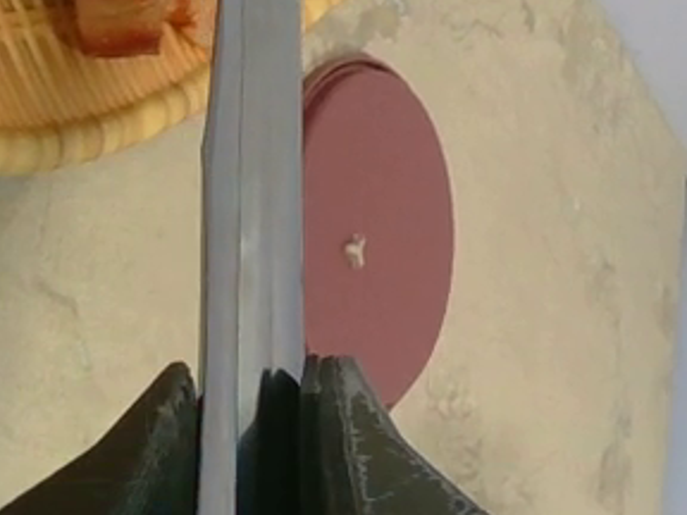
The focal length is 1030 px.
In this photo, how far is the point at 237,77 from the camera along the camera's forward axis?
162mm

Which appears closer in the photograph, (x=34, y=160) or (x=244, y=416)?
(x=244, y=416)

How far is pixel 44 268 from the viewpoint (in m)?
0.273

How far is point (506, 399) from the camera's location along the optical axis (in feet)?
1.832

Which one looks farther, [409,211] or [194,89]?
[409,211]

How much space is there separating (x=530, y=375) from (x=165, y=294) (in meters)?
0.323

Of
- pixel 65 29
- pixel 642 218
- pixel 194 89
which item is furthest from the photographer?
pixel 642 218

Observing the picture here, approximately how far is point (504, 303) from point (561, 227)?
9.8 cm

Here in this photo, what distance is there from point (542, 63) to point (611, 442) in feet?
0.938

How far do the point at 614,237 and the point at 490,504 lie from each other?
263mm

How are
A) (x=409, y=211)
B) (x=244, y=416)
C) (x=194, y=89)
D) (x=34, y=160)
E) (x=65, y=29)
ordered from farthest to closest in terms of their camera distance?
(x=409, y=211) > (x=194, y=89) > (x=65, y=29) > (x=34, y=160) > (x=244, y=416)

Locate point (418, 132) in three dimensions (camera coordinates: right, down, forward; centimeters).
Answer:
(3.2, -5.4, 43.8)

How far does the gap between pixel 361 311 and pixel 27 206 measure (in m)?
0.163

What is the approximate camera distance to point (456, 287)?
0.502 meters

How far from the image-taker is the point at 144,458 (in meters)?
0.101

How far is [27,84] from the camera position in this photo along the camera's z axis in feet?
0.803

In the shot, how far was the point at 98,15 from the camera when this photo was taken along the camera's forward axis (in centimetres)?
24.9

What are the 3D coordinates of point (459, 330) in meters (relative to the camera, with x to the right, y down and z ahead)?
(0.055, 0.035, 0.503)

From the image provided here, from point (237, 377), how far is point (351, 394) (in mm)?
19

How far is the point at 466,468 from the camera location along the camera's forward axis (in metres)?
0.514

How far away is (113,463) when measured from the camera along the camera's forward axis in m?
0.101

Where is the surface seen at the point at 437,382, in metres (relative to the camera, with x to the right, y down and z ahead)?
(0.044, 0.058, 0.486)

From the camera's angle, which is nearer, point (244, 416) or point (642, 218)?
point (244, 416)
